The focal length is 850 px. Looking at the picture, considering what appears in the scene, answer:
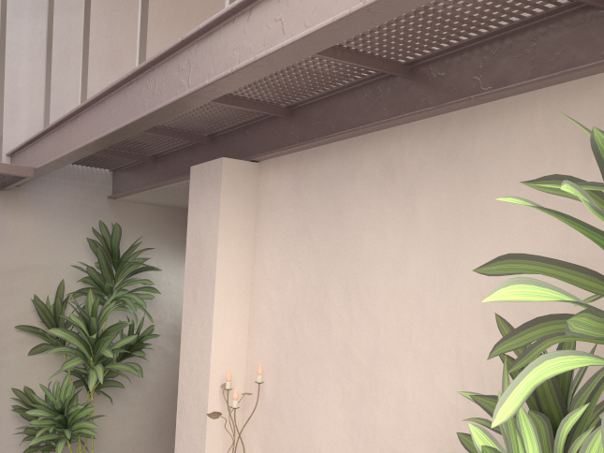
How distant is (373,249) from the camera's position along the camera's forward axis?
321 cm

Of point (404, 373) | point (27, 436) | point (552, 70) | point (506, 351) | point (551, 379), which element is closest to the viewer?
point (506, 351)

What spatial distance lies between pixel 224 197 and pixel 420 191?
1.30m

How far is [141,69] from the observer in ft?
11.3

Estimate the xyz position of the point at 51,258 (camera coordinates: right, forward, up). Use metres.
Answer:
(-1.73, 5.92, -0.23)

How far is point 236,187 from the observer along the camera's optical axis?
4079 mm

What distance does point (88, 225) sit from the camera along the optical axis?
239 inches

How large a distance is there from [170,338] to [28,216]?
1.31m

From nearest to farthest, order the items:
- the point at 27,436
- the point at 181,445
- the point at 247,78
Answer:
the point at 247,78
the point at 181,445
the point at 27,436

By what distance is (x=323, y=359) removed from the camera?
135 inches

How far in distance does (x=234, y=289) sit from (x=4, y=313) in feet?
7.92

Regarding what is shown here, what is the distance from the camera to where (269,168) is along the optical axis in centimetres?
404

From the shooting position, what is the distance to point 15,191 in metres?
5.84

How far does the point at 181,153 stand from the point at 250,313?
1.33 metres

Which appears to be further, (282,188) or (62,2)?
(62,2)

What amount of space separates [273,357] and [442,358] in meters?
1.20

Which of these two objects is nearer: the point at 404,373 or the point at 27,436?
the point at 404,373

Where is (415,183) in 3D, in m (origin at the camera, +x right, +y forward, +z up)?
(0.39, 3.03, 0.14)

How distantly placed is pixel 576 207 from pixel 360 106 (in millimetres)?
1203

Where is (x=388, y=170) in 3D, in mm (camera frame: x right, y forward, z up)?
(312, 3188, 192)

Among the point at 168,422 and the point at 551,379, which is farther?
the point at 168,422

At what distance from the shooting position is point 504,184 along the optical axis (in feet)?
8.65

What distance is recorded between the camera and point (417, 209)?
3003 millimetres
